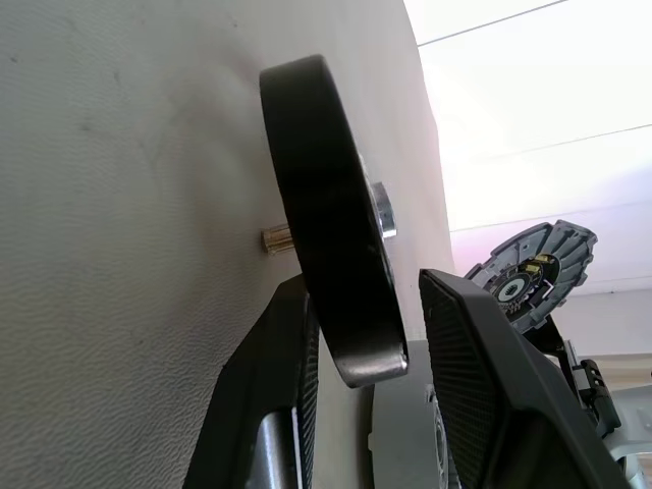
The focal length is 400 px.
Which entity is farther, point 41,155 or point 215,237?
point 215,237

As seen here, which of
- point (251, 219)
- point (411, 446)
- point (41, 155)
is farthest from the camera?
point (411, 446)

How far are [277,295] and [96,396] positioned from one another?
0.04 meters

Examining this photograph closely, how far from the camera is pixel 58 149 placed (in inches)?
2.62

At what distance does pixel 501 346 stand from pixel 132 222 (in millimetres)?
72

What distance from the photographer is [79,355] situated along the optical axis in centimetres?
6.5

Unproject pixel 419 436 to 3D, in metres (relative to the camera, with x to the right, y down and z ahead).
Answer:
(0.034, 0.070, 0.146)

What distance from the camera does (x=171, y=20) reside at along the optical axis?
0.10 meters

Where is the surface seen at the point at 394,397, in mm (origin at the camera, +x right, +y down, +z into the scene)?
(27, 60, 158)

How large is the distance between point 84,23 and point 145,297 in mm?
54

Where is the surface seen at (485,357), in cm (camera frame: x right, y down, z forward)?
(2.6, 1.8, 6.5)

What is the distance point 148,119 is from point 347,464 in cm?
13.2

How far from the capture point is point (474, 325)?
0.07 m

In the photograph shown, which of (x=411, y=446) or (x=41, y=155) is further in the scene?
(x=411, y=446)

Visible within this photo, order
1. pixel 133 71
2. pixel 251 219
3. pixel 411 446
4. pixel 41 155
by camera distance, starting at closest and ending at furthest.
pixel 41 155
pixel 133 71
pixel 251 219
pixel 411 446

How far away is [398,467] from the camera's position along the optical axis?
14.6 cm

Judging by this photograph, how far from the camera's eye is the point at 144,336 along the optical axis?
7.6cm

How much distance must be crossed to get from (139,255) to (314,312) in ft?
0.13

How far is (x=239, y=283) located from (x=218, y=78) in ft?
0.19

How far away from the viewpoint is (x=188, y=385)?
0.273 ft

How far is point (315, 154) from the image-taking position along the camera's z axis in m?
0.09

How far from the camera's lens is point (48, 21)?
6.9cm

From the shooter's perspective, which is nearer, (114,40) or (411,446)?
(114,40)
